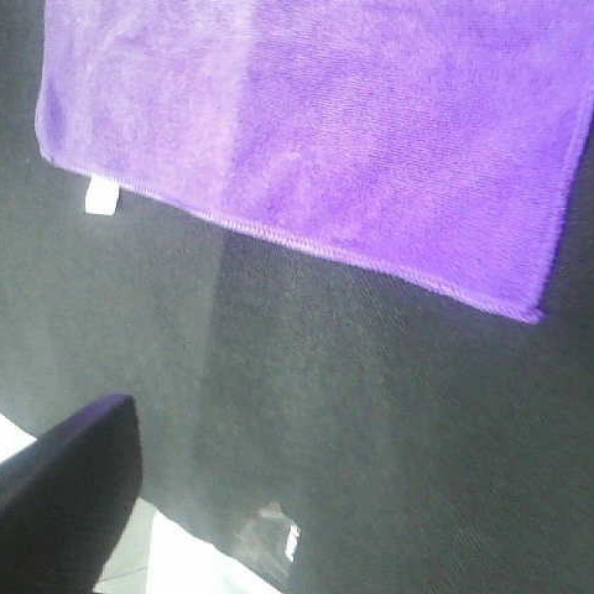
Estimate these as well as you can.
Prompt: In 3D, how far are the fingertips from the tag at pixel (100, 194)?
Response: approximately 288 millimeters

